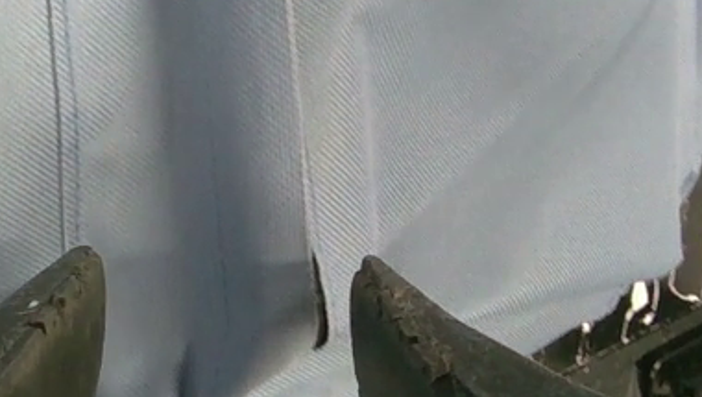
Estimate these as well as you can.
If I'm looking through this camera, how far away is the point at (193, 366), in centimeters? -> ~18.9 cm
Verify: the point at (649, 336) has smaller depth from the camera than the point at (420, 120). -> no
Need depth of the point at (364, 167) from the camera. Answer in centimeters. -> ~19.9 cm
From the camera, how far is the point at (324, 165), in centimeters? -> ~19.0 cm
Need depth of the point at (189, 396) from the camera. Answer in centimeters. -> ~19.1 cm
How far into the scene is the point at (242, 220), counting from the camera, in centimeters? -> ~17.7 cm
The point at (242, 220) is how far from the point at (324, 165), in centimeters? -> ~2.5 cm
